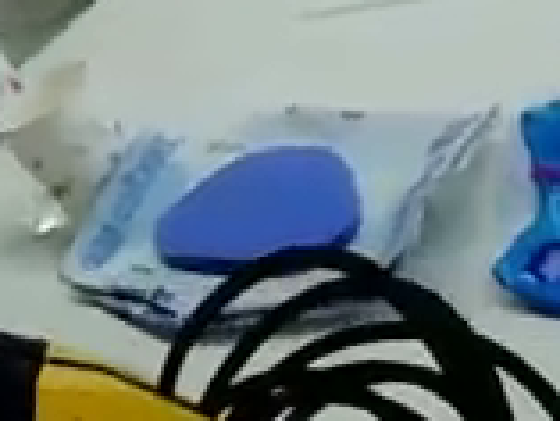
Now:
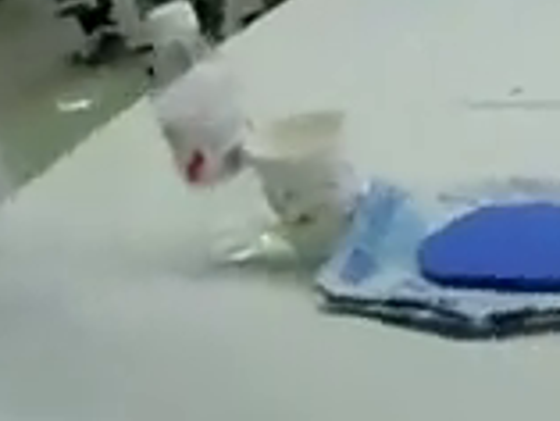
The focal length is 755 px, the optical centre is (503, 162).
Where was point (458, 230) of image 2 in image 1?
[205, 192]
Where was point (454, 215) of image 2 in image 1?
[212, 171]
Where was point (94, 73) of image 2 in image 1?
out of view
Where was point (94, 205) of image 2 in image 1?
out of view
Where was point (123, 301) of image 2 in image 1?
out of view
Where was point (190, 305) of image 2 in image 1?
out of view
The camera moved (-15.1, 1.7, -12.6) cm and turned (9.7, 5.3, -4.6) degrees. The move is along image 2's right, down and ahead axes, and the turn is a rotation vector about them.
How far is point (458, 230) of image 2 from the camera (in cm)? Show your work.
Same point in image 1: (205, 192)
Lens distortion: too large to triangulate
Depth by eye ≈ 45.0 cm
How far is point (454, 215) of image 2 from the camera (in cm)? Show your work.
Same point in image 1: (212, 171)
Lens distortion: too large to triangulate
Depth by eye ≈ 47.0 cm
